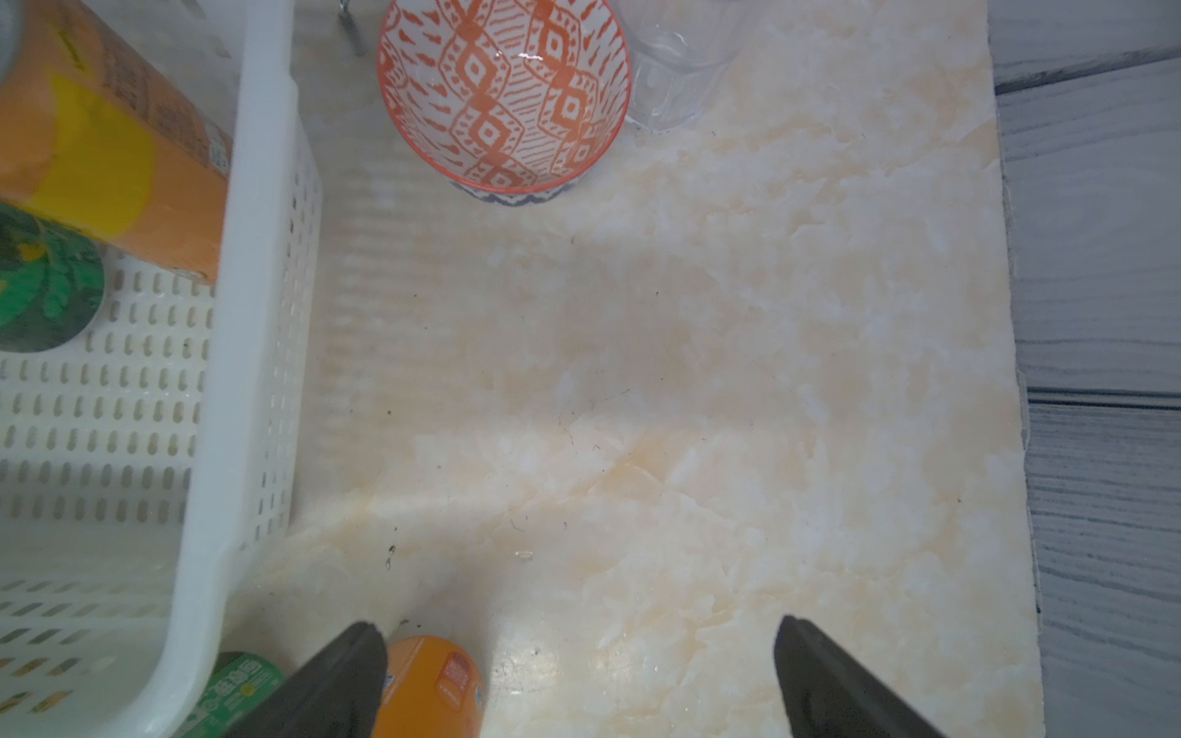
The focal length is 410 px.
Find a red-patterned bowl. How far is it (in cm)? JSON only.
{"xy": [506, 78], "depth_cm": 23.2}
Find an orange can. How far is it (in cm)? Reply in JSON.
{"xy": [432, 695], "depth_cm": 17.7}
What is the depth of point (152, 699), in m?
0.114
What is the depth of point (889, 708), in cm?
6.5
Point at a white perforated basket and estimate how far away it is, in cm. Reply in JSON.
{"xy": [149, 419], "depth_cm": 21.1}
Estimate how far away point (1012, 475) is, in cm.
25.8
